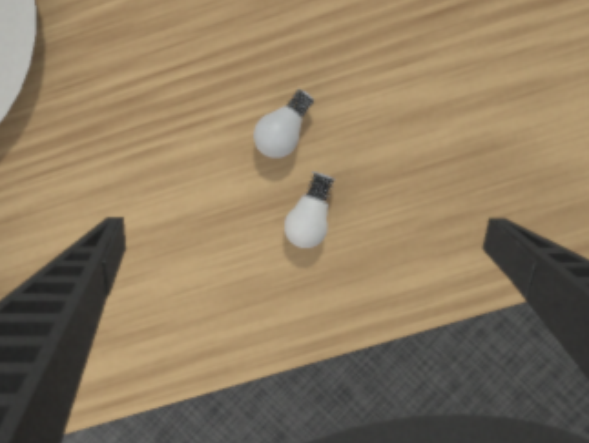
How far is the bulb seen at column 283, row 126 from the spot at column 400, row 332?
0.129 meters.

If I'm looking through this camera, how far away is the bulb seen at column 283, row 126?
0.266 meters.

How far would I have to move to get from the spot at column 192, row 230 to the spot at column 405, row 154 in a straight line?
0.124 meters.

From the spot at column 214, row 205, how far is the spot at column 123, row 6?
0.123 meters.

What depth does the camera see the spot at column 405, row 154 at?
0.293 meters.

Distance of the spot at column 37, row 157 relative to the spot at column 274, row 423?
0.199 meters.

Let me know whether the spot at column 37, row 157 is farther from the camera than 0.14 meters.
Yes.

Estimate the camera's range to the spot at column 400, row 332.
0.298 meters.

